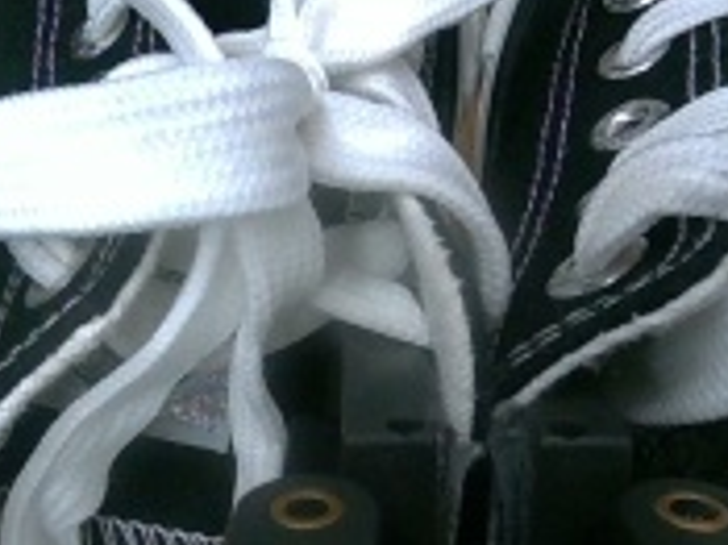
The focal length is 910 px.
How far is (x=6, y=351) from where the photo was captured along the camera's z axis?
10.6cm

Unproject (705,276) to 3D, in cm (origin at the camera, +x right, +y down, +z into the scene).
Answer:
(3.5, 0.1, 9.4)

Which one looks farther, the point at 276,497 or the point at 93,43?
the point at 93,43

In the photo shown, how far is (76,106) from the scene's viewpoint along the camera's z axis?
81mm

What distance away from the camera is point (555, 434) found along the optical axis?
0.081 metres

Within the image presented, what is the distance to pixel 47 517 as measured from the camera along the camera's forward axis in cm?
10.1

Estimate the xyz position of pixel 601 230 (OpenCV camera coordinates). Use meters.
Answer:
(0.025, -0.004, 0.098)

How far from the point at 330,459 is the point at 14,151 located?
0.042 metres

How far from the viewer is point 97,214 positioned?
82 millimetres

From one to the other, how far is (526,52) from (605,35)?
0.43 inches

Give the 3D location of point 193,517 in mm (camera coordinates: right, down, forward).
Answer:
(-22, 31, 112)

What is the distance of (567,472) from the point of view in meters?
0.079

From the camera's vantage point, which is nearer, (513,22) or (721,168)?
(721,168)

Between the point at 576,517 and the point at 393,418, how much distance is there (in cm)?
1.9

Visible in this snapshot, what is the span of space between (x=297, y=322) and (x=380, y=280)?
1.0cm

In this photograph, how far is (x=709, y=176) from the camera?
0.092m

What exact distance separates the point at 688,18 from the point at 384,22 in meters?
0.044

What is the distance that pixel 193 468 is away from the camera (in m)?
0.111

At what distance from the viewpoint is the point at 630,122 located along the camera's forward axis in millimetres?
116

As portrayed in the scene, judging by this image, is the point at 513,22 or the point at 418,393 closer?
the point at 418,393
